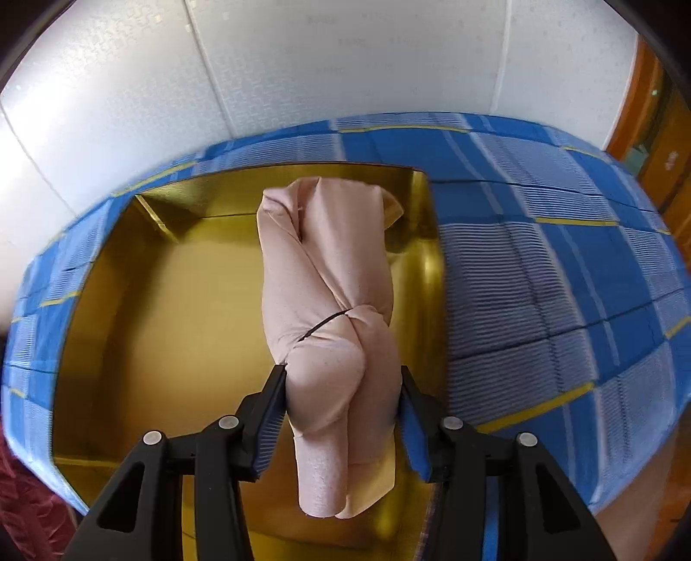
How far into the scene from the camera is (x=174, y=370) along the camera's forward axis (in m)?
0.17

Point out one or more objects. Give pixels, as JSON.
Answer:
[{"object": "gold box", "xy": [130, 324]}]

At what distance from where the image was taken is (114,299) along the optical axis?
19.3 cm

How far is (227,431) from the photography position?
0.07m

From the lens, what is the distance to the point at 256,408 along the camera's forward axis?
8.6cm

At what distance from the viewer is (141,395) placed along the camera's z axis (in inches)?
6.38

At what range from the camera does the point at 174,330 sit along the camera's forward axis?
0.19m

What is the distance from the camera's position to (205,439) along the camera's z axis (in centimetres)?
6.6
